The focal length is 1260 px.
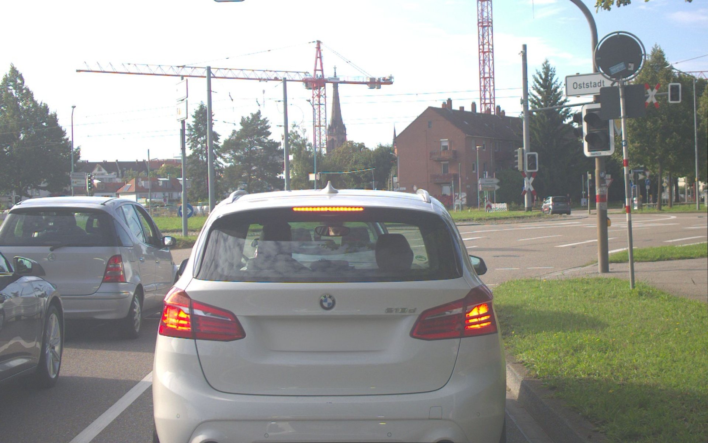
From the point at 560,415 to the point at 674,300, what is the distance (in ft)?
26.6

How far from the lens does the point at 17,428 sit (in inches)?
337

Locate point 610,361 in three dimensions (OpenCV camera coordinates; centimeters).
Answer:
(209, 115, 1018)

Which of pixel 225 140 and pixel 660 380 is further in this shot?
pixel 225 140

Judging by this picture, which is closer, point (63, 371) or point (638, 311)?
point (63, 371)

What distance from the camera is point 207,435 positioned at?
579 centimetres

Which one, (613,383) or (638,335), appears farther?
(638,335)

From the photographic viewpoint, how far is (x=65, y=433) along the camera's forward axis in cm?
838

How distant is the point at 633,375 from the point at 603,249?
23867mm

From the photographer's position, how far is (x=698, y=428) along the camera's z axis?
741cm

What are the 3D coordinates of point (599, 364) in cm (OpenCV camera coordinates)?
(199, 118, 1017)

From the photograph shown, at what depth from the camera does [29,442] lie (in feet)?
26.3

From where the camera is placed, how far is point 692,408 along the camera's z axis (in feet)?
26.1

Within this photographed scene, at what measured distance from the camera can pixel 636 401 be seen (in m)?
8.22

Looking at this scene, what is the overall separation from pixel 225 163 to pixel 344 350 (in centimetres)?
6555

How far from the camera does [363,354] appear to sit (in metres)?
5.86

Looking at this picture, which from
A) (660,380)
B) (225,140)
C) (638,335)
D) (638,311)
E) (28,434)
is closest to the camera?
(28,434)

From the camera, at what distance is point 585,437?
7416 millimetres

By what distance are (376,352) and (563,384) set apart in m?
3.64

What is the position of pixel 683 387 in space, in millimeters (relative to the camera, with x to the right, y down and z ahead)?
(2252, 1146, 8567)

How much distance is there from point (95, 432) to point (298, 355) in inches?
117

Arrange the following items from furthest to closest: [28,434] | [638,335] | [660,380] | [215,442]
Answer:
[638,335] → [660,380] → [28,434] → [215,442]

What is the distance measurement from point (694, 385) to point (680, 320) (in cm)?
485
